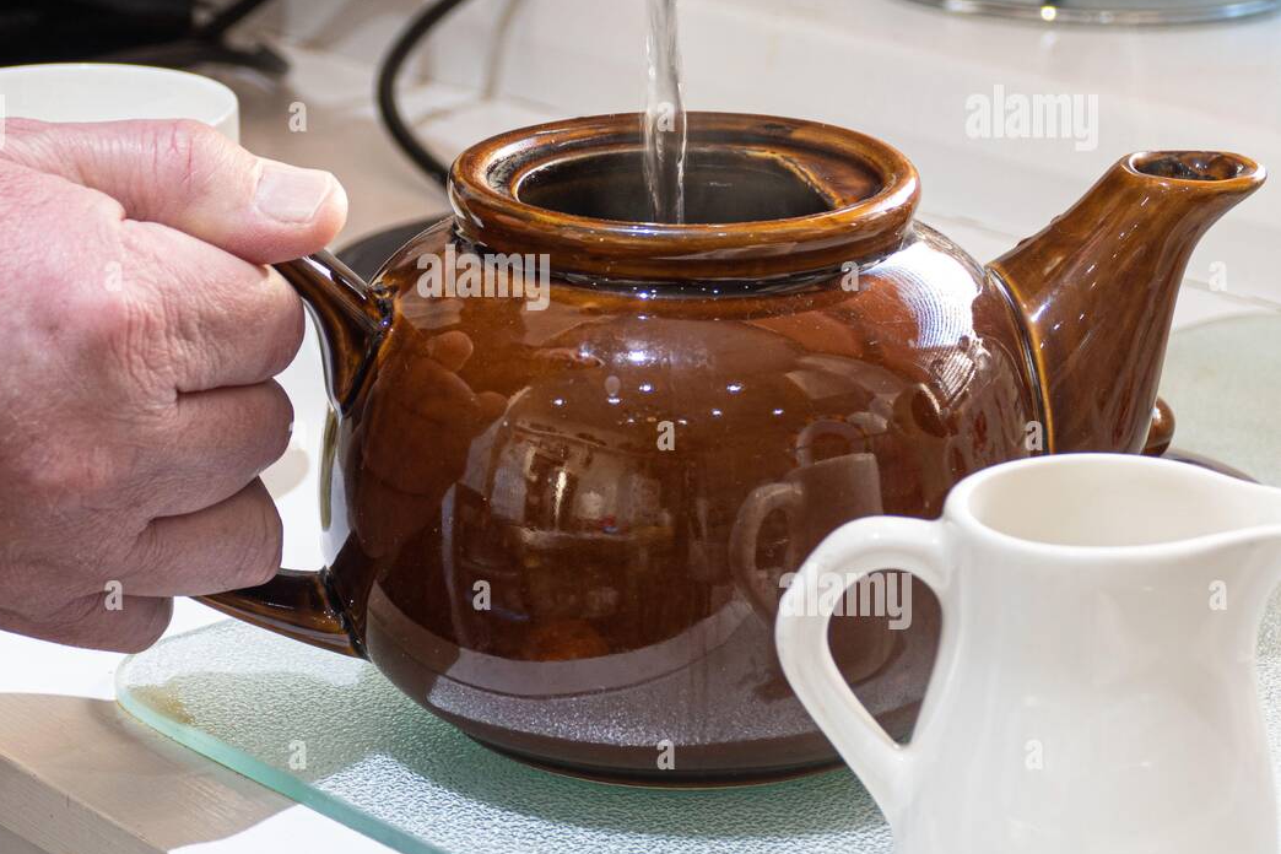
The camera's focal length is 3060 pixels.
> In this image, which is closer: the brown ceramic teapot at (695,426) or the white mug at (48,100)? Format: JSON
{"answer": "brown ceramic teapot"}
> is the surface at (155,34) behind the surface at (553,421) depth-wise
Format: JSON
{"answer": true}
> Please tell me the depth of the surface at (158,465) as seen from the camera. In centimeters, please. Format: JSON
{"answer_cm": 55.7}
> How far is the brown ceramic teapot at (695,426) to the white mug at (48,100)? In centimeters, please. Format: JSON
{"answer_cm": 25.1}
> How far back from the lens is the surface at (1023,567)? In centimeters, please. Format: JSON
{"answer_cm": 48.3}
> Distance, the surface at (553,421) to the surface at (1023,567)? In centimeters, please. Format: JSON
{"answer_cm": 9.1}
